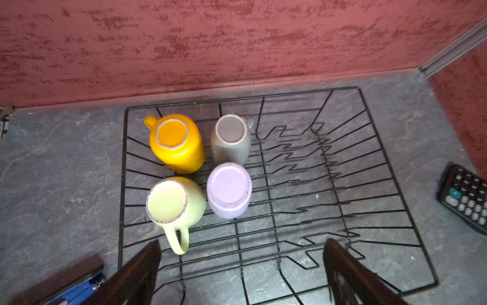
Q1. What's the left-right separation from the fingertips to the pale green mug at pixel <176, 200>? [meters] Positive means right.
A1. -0.089

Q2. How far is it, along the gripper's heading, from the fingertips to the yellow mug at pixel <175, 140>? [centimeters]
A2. 18.9

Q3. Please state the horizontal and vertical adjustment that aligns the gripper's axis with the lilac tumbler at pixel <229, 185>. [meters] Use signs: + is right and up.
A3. (-0.014, -0.051)

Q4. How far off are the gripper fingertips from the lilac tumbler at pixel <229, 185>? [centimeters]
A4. 13.3

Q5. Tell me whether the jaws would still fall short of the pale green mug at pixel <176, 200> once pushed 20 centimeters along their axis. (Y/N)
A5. N

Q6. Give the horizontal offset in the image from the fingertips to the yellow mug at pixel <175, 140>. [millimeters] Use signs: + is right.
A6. -102

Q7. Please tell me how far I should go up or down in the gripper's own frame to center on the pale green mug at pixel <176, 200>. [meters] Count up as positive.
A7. -0.078

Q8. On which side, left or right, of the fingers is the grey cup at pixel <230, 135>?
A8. left

